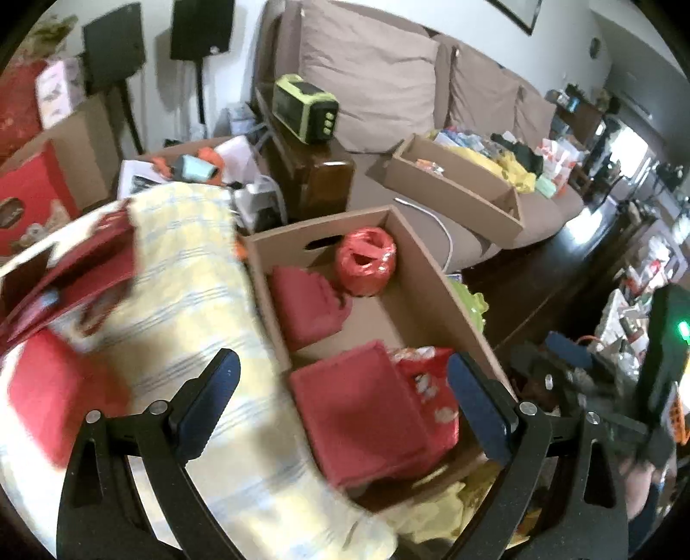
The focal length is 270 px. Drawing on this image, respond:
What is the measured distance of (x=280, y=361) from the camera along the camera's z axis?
0.265m

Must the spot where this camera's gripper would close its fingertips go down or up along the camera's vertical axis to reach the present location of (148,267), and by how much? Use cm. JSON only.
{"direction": "up", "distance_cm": 4.3}

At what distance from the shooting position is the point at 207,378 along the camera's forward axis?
8.1cm

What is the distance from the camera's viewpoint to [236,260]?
0.836 ft

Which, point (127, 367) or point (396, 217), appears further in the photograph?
point (396, 217)

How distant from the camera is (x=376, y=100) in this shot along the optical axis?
2.157ft

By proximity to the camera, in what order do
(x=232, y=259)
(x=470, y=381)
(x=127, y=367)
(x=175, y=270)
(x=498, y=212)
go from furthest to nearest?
(x=498, y=212)
(x=232, y=259)
(x=175, y=270)
(x=127, y=367)
(x=470, y=381)

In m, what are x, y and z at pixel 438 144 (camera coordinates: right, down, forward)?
(0.291, -0.402, 0.697)

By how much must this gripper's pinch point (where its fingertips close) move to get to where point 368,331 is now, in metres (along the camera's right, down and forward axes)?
(0.041, 0.050, 0.279)

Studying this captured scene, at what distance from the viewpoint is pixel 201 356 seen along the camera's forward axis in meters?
0.158

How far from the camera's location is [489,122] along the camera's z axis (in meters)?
0.940

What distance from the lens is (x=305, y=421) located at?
0.219 meters

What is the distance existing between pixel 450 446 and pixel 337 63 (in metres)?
0.871

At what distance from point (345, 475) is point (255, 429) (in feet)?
0.349

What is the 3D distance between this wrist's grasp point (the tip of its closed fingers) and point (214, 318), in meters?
0.105

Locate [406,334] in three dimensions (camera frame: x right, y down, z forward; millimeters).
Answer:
(103, 91, 413)

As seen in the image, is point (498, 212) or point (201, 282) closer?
point (201, 282)

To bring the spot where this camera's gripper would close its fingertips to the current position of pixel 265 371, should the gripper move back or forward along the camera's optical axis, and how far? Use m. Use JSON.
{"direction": "forward", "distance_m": 0.049}

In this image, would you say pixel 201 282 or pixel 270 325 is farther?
pixel 270 325

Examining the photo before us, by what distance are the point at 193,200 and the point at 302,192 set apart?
17.7 cm

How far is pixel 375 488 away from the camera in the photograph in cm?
26.8

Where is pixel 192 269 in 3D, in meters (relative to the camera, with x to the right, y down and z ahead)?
(-0.125, -0.006, 0.196)

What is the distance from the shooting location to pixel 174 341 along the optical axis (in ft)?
0.522

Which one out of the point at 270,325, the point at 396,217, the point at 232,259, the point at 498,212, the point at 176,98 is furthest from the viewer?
the point at 176,98

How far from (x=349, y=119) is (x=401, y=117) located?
190 millimetres

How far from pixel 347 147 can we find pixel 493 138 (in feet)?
2.362

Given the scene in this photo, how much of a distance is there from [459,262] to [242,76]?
97.4cm
